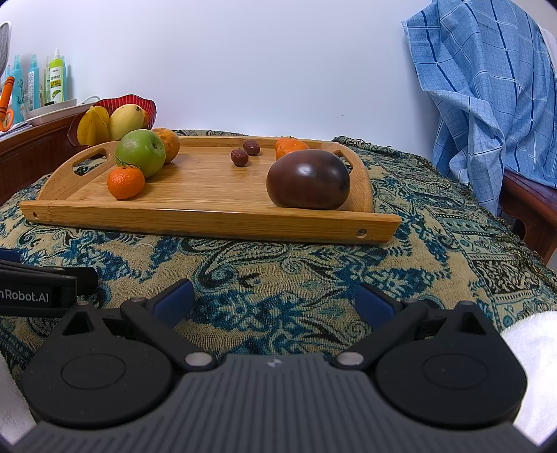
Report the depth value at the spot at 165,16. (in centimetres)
approx. 51.3 cm
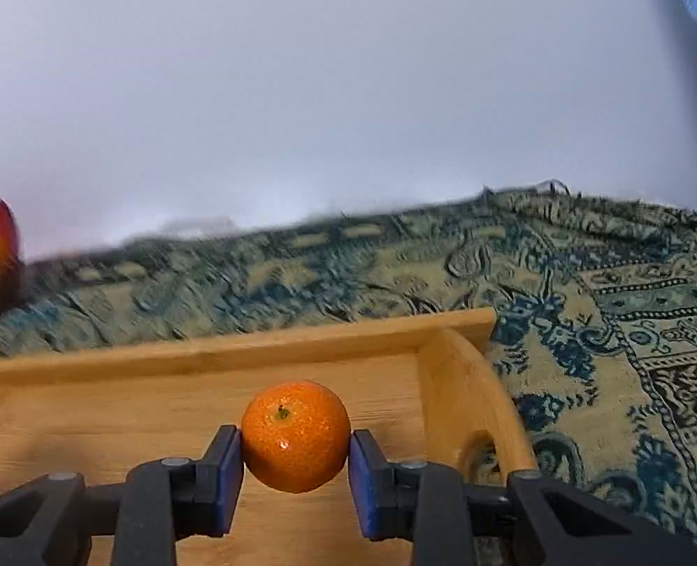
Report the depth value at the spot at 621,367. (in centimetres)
approx. 25.1 cm
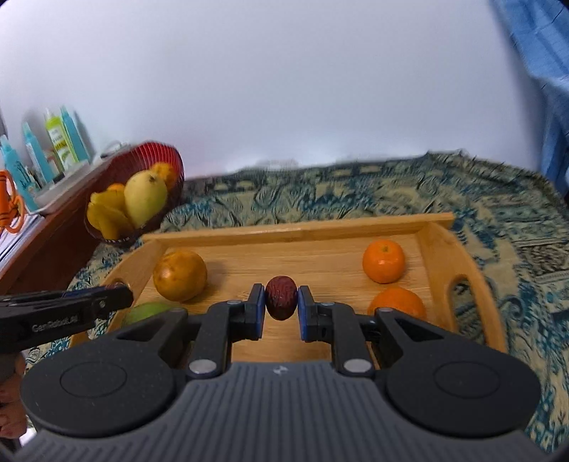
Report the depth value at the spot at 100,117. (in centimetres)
approx. 56.4 cm
